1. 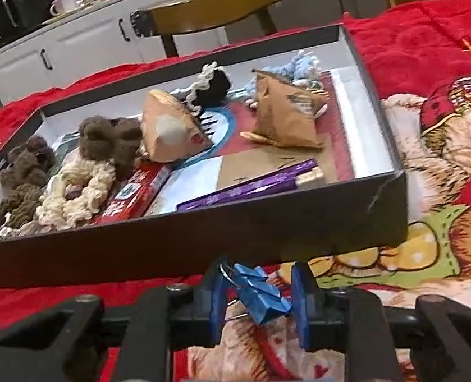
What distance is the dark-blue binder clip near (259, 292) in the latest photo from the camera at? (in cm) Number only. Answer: 13.0
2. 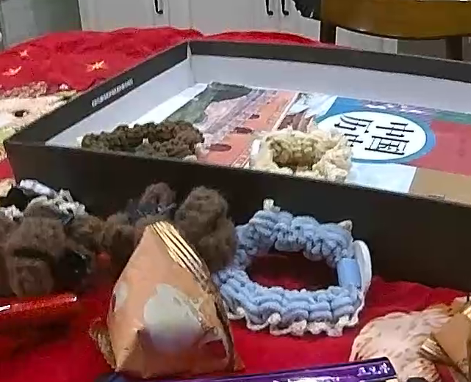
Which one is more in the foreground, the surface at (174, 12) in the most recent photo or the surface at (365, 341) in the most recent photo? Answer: surface at (365, 341) in the most recent photo
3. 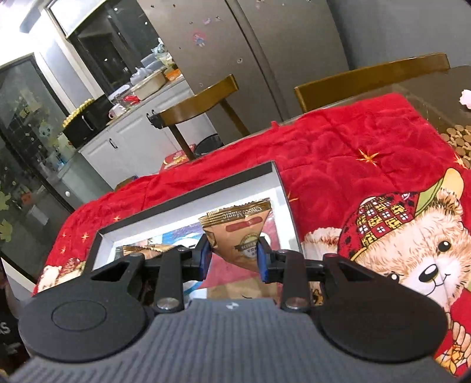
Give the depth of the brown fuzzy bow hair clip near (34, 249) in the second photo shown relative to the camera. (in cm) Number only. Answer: 20.5
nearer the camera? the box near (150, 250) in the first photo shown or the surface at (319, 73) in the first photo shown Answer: box near (150, 250) in the first photo shown
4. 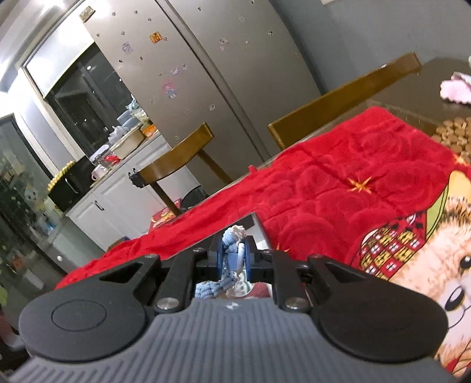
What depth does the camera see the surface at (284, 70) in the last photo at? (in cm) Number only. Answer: 107.6
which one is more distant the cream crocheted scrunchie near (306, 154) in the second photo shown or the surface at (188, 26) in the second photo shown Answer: surface at (188, 26) in the second photo shown
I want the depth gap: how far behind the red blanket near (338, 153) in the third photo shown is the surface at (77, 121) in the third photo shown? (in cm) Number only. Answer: 128.4
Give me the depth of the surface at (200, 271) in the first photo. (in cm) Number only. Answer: 20.6
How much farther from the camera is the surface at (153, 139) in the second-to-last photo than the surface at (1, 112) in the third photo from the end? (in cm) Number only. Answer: 124.9
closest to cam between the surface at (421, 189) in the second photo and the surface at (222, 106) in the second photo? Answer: surface at (421, 189) in the second photo
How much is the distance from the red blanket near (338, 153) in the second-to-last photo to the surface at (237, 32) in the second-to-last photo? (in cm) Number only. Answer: 102.0
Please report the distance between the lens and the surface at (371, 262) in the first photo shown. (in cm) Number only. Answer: 18.1
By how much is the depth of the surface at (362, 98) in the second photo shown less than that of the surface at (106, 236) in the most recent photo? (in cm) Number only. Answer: 144.0
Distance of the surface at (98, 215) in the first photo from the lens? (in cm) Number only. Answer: 26.9
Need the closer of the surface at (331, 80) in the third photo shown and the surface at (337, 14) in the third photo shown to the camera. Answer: surface at (331, 80) in the third photo shown
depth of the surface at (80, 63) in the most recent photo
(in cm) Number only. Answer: 147.4
